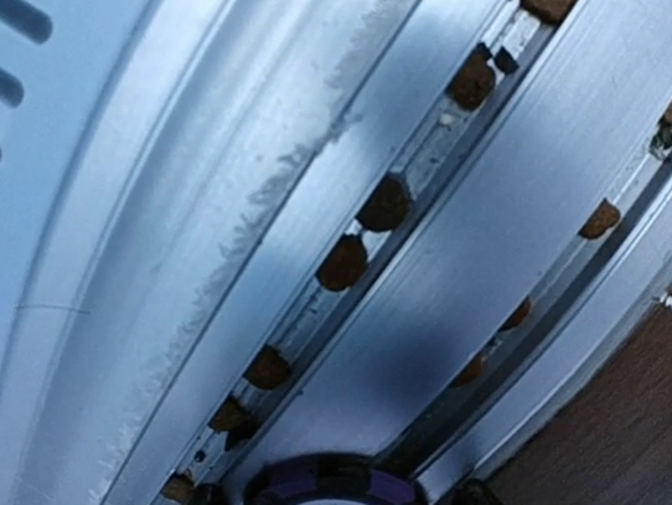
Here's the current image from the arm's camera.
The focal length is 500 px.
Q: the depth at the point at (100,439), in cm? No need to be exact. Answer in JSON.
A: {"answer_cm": 9}
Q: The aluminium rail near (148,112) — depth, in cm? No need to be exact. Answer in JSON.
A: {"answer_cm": 6}
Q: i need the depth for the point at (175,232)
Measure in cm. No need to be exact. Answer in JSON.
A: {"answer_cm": 7}
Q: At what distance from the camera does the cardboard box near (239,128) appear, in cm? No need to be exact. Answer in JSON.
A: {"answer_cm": null}
